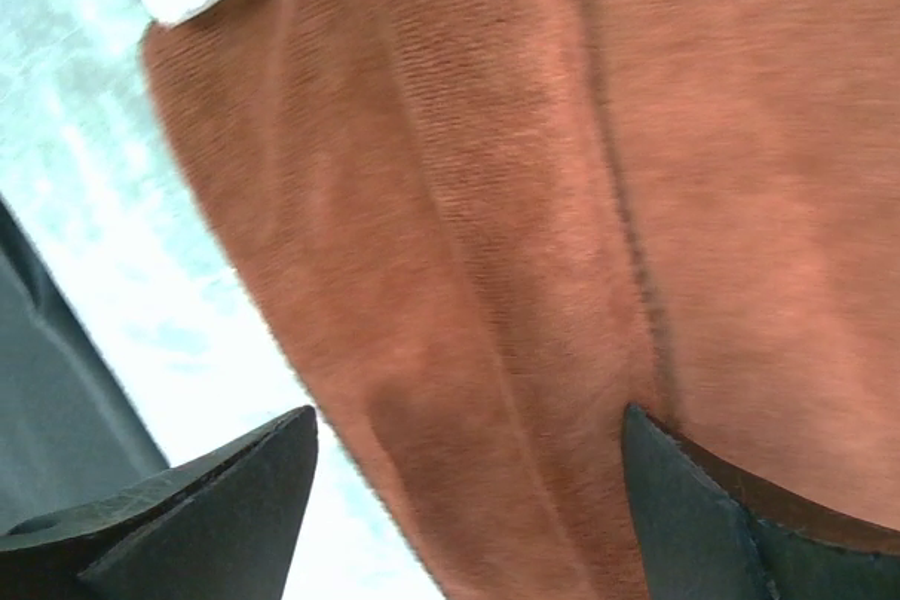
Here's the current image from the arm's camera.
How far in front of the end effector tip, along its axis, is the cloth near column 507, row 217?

1.3in

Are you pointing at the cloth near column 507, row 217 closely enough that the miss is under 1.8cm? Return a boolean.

false

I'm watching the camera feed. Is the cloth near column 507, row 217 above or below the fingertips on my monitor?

above

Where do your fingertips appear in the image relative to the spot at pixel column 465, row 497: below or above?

above

